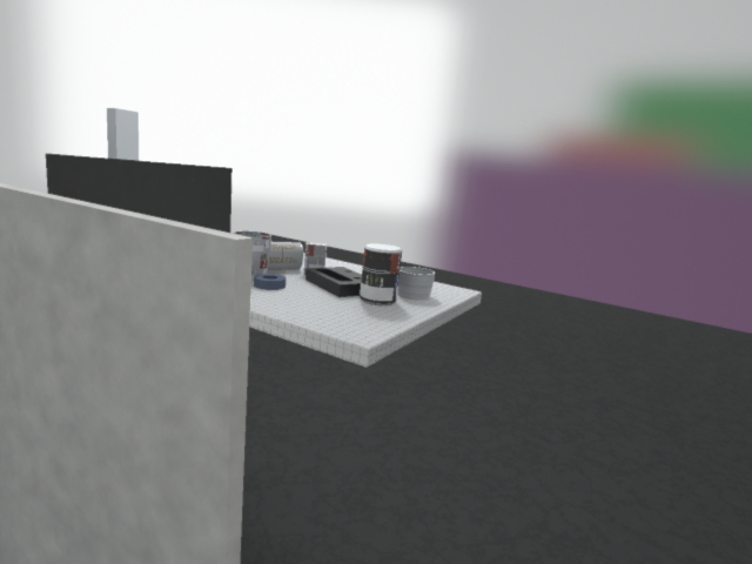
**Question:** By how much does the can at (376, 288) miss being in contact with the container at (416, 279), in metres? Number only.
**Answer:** 0.03

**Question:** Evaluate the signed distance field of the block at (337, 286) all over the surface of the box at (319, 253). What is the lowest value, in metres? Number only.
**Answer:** 0.02

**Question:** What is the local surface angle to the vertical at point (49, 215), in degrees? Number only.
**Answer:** 0

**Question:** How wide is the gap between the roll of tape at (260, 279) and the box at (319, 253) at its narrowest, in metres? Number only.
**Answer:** 0.11

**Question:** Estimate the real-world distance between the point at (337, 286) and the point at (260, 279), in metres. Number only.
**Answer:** 0.16

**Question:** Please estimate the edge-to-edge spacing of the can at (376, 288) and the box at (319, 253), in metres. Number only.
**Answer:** 0.17

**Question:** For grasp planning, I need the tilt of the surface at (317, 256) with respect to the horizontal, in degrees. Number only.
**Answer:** 90

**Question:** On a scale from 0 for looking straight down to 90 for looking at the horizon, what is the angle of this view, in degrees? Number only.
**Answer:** 77

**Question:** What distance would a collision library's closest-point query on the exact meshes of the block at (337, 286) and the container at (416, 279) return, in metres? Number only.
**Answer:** 0.04

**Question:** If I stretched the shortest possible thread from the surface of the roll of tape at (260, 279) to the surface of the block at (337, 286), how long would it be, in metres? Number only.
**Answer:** 0.07

